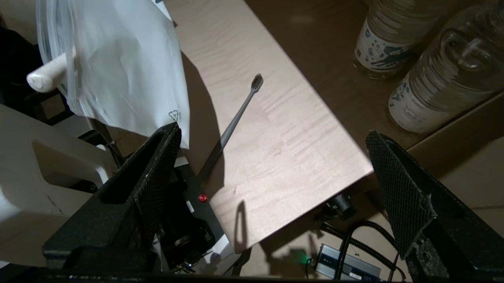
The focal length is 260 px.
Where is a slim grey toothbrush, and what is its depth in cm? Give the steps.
Pixel: (258, 81)
Endpoints: (200, 180), (261, 75)
Apparent span = √((261 - 200)² + (180 - 75)²) = 121 px
Actual span ≈ 17.2 cm
Distance = focal length × actual span / apparent span = 260 × 17.2 / 121 = 37.0 cm
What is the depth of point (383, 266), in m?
0.954
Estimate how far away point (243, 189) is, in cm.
33.6
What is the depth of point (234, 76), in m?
0.389
